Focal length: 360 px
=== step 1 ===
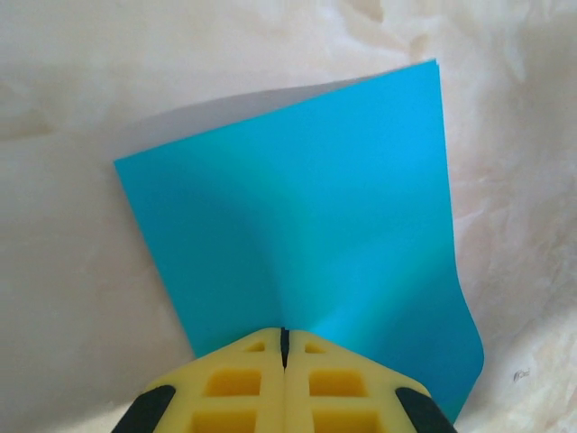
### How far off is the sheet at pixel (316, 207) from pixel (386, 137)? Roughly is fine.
about 31 millimetres

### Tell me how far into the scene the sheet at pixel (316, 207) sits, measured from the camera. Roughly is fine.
about 100 millimetres

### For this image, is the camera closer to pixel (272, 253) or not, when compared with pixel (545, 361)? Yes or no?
yes

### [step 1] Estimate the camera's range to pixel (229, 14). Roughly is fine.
about 79 millimetres

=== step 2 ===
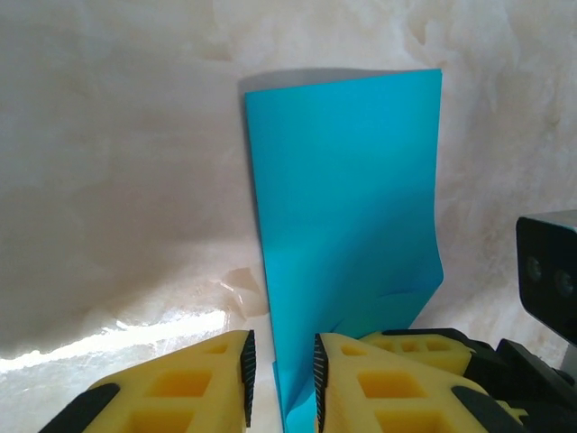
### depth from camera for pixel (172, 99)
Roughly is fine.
about 94 millimetres

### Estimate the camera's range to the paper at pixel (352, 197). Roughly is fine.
about 140 millimetres

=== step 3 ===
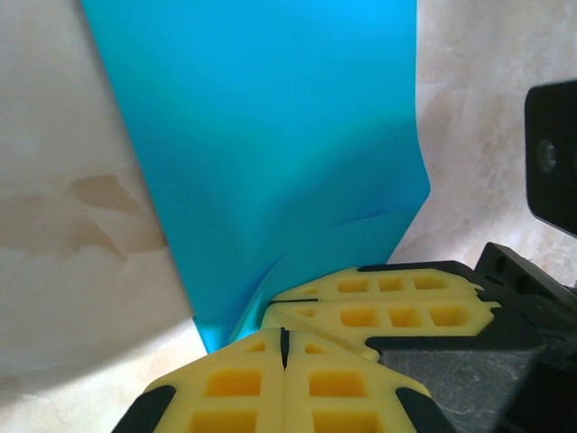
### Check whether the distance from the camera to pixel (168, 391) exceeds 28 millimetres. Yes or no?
yes

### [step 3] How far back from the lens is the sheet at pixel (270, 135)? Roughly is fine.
about 96 millimetres

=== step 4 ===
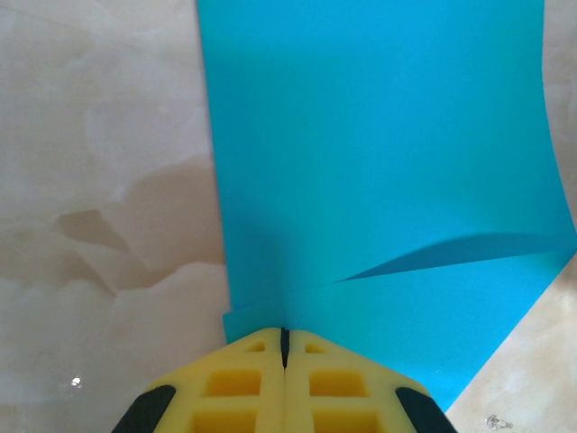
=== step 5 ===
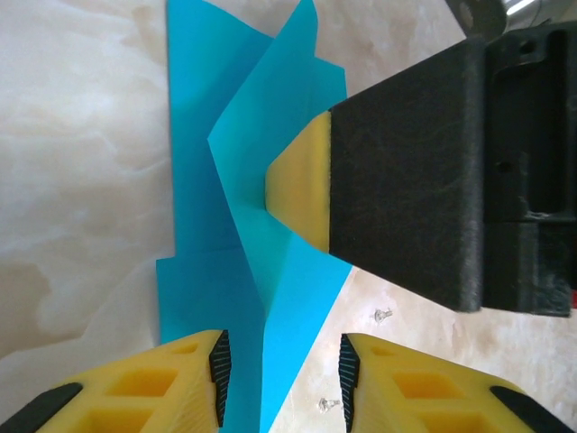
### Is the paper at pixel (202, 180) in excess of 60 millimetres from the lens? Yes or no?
yes

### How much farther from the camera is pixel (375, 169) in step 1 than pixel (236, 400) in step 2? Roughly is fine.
33 millimetres

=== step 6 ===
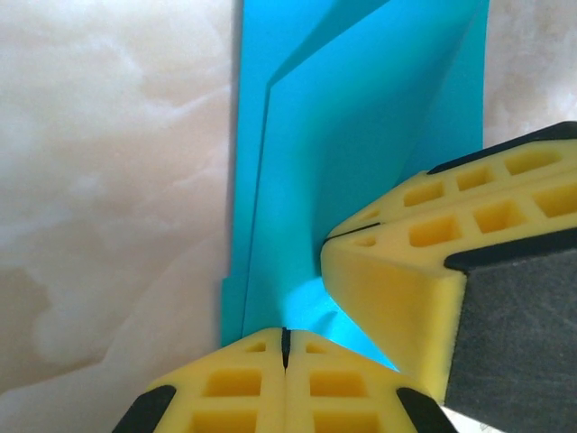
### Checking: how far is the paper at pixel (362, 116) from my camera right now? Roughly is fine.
about 94 millimetres

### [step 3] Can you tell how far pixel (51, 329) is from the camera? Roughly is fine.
about 78 millimetres

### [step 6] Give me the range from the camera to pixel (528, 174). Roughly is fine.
about 76 millimetres

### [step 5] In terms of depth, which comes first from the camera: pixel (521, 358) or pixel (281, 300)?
pixel (281, 300)

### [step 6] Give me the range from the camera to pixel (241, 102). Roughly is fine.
about 78 millimetres

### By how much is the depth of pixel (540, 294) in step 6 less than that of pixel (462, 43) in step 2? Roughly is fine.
98 millimetres

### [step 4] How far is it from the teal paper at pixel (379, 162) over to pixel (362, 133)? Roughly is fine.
about 9 millimetres

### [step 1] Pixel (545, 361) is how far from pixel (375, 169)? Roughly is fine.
about 165 millimetres

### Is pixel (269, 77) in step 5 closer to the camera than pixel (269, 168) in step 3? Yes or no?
no

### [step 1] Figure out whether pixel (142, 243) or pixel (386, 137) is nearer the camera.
pixel (142, 243)

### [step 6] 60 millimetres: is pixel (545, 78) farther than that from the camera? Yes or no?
yes

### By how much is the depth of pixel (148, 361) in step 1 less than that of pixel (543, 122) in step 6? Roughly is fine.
73 millimetres

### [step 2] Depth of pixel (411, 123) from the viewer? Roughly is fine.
about 148 millimetres

